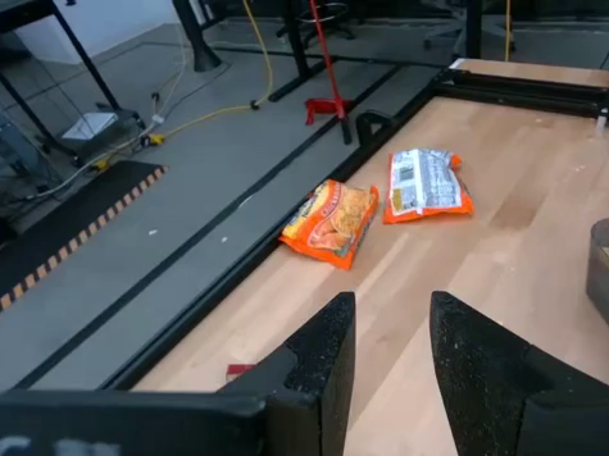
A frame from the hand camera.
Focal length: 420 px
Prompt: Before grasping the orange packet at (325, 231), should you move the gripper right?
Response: no

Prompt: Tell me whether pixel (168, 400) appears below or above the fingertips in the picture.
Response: Pixel (168, 400) appears below the fingertips in the picture.

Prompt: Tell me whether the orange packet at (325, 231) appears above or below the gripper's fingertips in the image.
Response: In the image, the orange packet at (325, 231) is above the gripper's fingertips.

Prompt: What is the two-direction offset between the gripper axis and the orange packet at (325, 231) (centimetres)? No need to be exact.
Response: Move 5 cm left and 13 cm down.

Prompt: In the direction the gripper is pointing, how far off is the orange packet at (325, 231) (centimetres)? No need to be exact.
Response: That'd be 43 cm.

